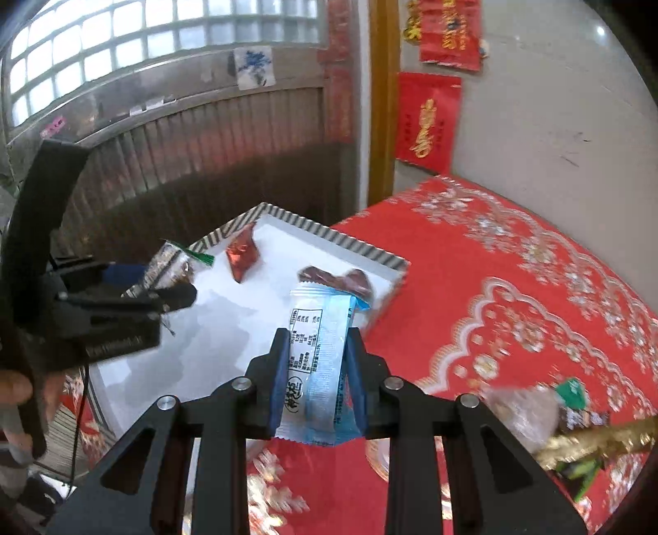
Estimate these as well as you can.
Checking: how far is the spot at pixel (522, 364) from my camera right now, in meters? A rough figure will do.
Around 0.18 m

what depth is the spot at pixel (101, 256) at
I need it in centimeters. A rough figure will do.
Around 33 cm

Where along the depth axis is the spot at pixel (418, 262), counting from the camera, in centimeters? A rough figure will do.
Around 30 cm

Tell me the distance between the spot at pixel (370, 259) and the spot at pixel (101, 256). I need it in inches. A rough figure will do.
Around 17 in

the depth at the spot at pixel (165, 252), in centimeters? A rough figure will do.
Around 19 cm

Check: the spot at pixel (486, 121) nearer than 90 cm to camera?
Yes

